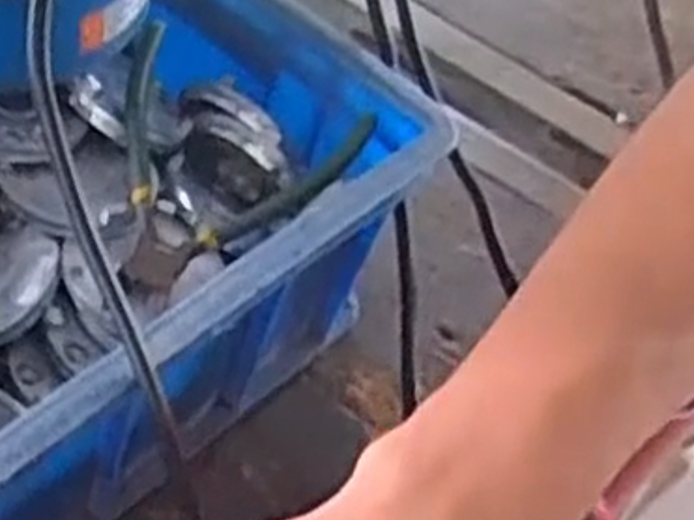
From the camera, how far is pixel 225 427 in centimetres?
61.4

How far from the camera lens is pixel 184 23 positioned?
2.074 ft

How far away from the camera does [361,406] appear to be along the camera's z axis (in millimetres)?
657

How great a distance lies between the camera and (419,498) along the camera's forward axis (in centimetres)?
35.1

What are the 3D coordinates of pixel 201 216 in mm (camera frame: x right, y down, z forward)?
(-69, -21, 587)

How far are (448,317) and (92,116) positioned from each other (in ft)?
0.770

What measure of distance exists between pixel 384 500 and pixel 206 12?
34.0 centimetres

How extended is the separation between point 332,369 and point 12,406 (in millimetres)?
195

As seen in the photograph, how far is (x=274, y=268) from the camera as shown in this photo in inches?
20.01

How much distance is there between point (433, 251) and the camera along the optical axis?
742 millimetres

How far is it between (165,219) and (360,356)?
0.483 feet

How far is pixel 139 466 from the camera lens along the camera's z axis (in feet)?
1.851

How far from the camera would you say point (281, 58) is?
0.620 metres

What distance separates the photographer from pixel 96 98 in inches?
22.74

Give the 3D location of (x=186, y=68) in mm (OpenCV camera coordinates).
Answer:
(-83, -99, 641)

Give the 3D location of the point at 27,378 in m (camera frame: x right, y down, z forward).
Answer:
(-0.143, 0.054, 0.542)
